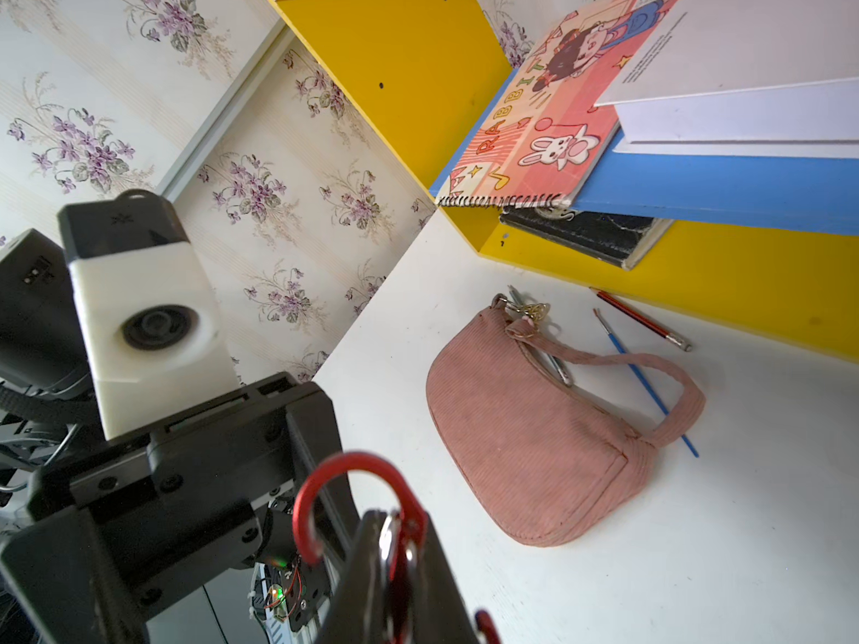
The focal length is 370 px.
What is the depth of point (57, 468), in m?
0.130
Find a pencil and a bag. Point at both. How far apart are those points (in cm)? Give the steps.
Pencil: at (641, 319), depth ≈ 36.4 cm
Bag: at (531, 448), depth ≈ 37.6 cm
Offset in the image plane ≈ 16.1 cm
Depth offset = 37.6 − 36.4 = 1.2 cm
Total distance = √(offset in the image plane² + depth offset²) = √(16.1² + 1.2²) = 16.1 cm
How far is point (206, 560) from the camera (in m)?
0.159
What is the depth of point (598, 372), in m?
0.374
